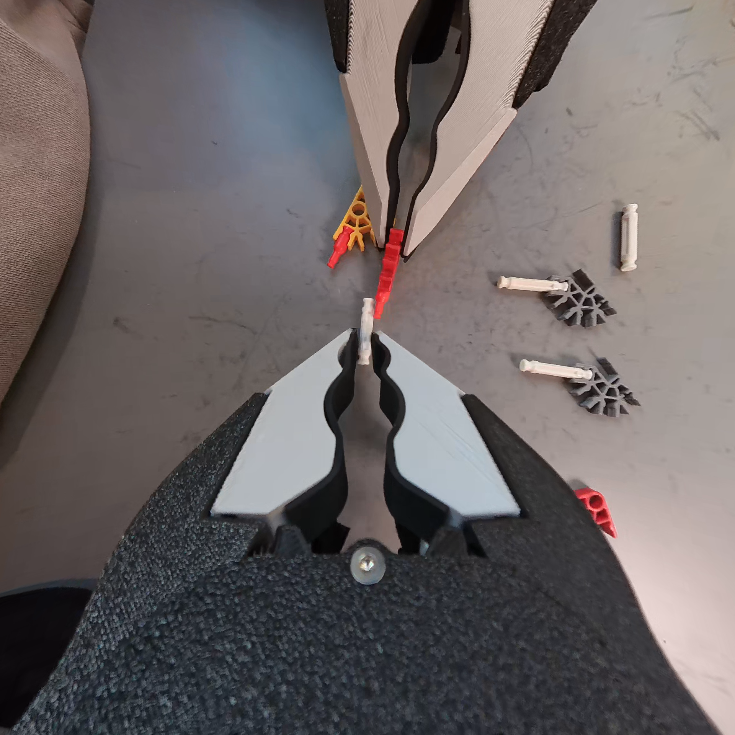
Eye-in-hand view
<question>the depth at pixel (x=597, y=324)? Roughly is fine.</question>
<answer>16 centimetres</answer>
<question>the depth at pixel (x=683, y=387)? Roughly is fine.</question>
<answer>16 centimetres</answer>
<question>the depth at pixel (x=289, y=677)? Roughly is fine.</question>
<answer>4 centimetres</answer>
